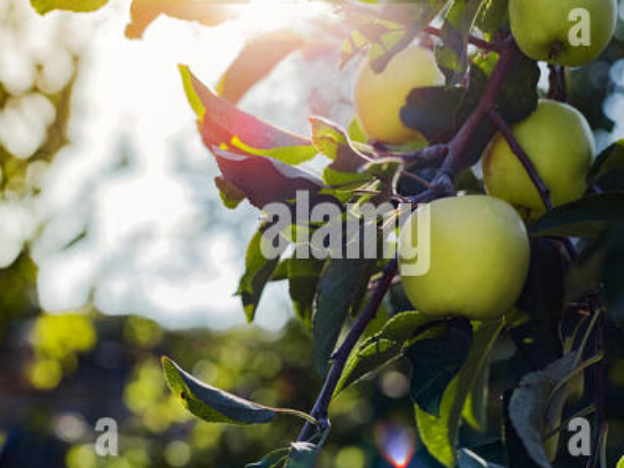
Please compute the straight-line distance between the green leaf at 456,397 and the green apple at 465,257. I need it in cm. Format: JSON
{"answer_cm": 9.5}
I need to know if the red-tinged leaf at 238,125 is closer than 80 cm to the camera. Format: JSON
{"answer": true}
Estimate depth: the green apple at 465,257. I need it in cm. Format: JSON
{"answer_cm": 58.9}
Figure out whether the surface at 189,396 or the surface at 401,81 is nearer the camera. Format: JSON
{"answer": "surface at 189,396"}
